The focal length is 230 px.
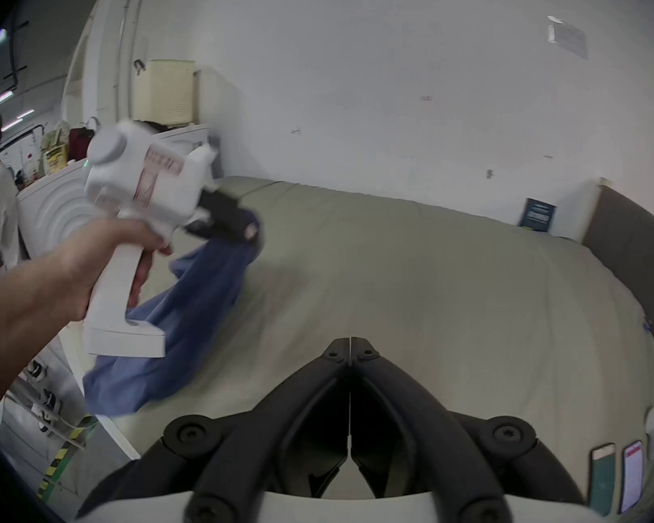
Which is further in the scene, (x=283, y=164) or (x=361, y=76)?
(x=283, y=164)

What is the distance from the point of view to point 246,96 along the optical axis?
42.26 inches

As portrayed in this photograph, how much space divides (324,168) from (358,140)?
23.4cm

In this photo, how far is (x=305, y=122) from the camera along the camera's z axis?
1.028m

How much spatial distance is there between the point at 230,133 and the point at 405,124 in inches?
42.39

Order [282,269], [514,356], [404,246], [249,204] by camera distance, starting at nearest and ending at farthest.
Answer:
[514,356]
[282,269]
[404,246]
[249,204]

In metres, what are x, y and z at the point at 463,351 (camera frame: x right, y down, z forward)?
(0.233, 0.163, 0.336)

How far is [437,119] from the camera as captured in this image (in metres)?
0.773

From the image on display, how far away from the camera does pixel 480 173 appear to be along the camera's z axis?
807 millimetres

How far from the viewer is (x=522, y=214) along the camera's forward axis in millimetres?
796

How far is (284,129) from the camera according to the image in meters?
1.094

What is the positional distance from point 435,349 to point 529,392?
195mm

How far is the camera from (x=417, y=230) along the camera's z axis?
2.317ft

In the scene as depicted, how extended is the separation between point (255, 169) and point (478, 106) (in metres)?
1.245

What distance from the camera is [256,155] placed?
1252 millimetres

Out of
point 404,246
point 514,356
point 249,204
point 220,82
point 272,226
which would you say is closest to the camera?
point 514,356

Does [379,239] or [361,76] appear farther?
[361,76]

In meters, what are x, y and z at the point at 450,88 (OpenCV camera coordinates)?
(0.498, -0.712, 0.674)

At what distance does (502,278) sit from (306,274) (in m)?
0.501

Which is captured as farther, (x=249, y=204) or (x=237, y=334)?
(x=249, y=204)

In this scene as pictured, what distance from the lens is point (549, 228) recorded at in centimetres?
75.4

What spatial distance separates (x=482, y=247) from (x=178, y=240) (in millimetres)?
968

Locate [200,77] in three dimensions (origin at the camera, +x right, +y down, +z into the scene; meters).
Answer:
(-0.939, -1.252, 1.113)
